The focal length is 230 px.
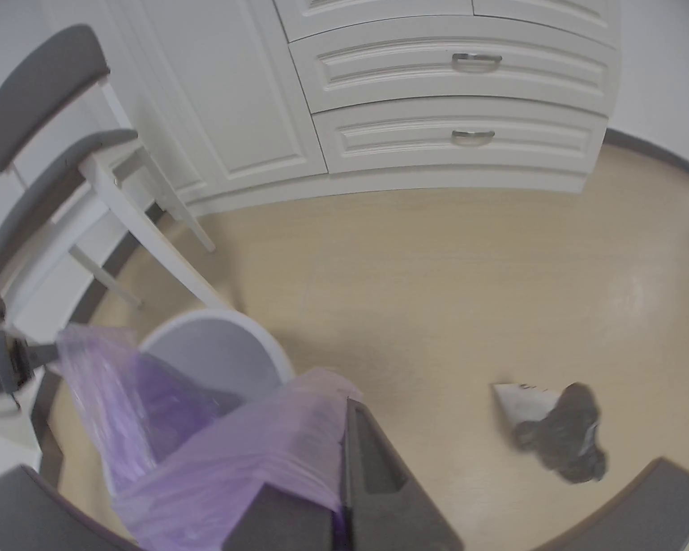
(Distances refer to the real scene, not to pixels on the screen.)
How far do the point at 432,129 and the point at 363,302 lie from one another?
1.491 ft

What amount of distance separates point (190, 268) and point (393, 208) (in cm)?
51.3

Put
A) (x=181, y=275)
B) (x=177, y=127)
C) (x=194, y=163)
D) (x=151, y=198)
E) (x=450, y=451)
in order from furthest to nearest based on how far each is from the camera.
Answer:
(x=151, y=198), (x=194, y=163), (x=177, y=127), (x=181, y=275), (x=450, y=451)

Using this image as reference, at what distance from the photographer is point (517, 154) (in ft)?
1.601

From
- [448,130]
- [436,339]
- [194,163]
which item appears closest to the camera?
[436,339]

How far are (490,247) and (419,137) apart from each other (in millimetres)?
322

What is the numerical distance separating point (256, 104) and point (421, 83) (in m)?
0.410

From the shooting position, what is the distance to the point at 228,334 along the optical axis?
0.214 m

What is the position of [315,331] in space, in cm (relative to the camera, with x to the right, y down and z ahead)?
(-5.5, 10.8, 43.6)

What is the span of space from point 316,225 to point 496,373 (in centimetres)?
55.0

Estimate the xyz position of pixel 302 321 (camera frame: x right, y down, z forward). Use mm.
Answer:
(-85, 92, 458)

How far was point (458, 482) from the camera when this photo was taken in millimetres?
233

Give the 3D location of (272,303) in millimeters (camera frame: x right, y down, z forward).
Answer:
(-160, 62, 503)

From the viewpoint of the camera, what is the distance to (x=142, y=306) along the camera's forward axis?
2.000ft

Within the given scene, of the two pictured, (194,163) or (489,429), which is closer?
(489,429)

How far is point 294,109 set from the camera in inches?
20.12

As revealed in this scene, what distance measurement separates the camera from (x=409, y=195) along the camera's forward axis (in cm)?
64.8

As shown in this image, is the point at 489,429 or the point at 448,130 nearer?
the point at 489,429

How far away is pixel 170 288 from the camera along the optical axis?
0.631 meters

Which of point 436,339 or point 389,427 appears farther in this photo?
point 436,339

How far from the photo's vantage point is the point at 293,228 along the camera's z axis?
0.664 m

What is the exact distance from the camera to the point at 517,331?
13.60 inches

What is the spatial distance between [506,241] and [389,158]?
0.365 meters
